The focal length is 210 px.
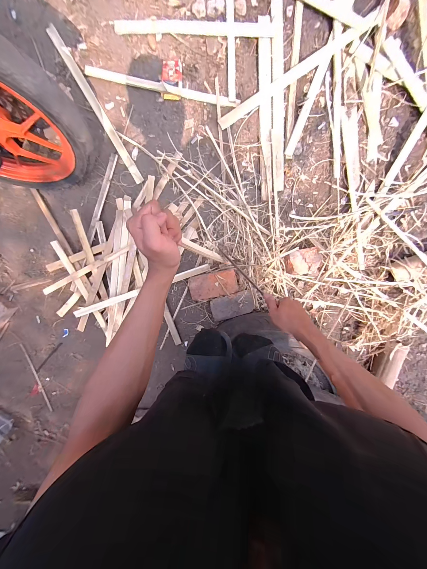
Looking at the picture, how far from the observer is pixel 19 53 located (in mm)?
396

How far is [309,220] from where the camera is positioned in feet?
2.414

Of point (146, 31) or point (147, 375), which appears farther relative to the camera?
point (146, 31)

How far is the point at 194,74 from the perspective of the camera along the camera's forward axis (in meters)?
0.685

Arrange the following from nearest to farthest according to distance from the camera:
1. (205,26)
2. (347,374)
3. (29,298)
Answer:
1. (347,374)
2. (205,26)
3. (29,298)

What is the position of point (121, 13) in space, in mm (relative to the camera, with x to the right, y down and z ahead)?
(-300, -886, 677)

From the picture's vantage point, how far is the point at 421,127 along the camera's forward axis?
0.651 metres

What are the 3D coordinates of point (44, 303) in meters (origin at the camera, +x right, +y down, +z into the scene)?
(-0.691, 0.077, 0.848)

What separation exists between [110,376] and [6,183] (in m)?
0.940

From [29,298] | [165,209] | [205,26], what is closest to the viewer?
[165,209]

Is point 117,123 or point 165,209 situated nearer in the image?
point 165,209

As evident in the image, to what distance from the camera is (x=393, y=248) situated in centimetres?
73.5

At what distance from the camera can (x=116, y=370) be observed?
300 mm

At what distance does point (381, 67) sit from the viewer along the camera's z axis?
640 mm

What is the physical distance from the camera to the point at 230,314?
0.763 m

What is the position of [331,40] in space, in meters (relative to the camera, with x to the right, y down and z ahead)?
(0.367, -0.761, 0.646)

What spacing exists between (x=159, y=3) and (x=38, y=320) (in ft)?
3.967

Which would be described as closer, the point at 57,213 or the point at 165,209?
the point at 165,209

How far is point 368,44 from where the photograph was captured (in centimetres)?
62.7

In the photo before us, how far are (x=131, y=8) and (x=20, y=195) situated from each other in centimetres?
74.3

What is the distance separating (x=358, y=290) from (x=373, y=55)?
72.7 cm

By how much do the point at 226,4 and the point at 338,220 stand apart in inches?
30.19

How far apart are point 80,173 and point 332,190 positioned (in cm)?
85.3
